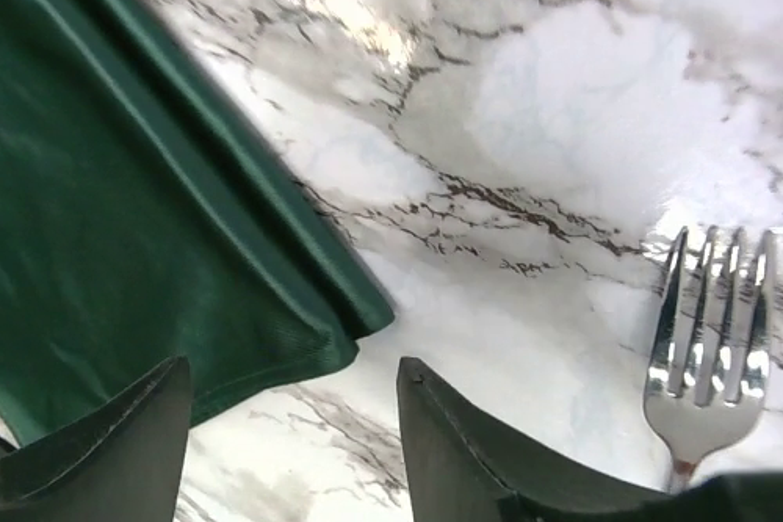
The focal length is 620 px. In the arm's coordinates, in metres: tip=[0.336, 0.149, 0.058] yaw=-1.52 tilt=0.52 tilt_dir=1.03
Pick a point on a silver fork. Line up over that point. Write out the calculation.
Silver fork: pixel (708, 372)
Where the gripper would land: (352, 292)
Offset right in the picture ≈ 0.091 m
Offset up in the picture ≈ 0.000 m
Picture right, in the arm's axes = (cos(yaw), sin(yaw)) = (cos(-1.52), sin(-1.52)) = (0.051, -0.999)
Picture up, in the arm's axes = (-sin(yaw), cos(yaw)) = (0.999, 0.051)
Move = offset right × picture right + offset up × picture up = 0.091 × (0.051, -0.999) + 0.000 × (0.999, 0.051) = (0.005, -0.091) m
Target = tip + move = (0.336, 0.149) + (0.005, -0.091) = (0.341, 0.058) m
Distance to move = √(0.005² + (-0.091)²) = 0.091 m
Lined up already (within 0.02 m)? 0.091 ≥ 0.02, so no
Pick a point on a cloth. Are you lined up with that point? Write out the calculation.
Cloth: pixel (50, 185)
Where the gripper would land: (352, 292)
Offset right in the picture ≈ -0.120 m
Offset up in the picture ≈ 0.009 m
Picture right, in the arm's axes = (cos(yaw), sin(yaw)) = (cos(-1.52), sin(-1.52)) = (0.051, -0.999)
Picture up, in the arm's axes = (-sin(yaw), cos(yaw)) = (0.999, 0.051)
Move = offset right × picture right + offset up × picture up = -0.120 × (0.051, -0.999) + 0.009 × (0.999, 0.051) = (0.003, 0.120) m
Target = tip + move = (0.336, 0.149) + (0.003, 0.120) = (0.339, 0.269) m
Distance to move = √(0.003² + 0.120²) = 0.120 m
Lined up (within 0.02 m)? 0.120 ≥ 0.02, so no
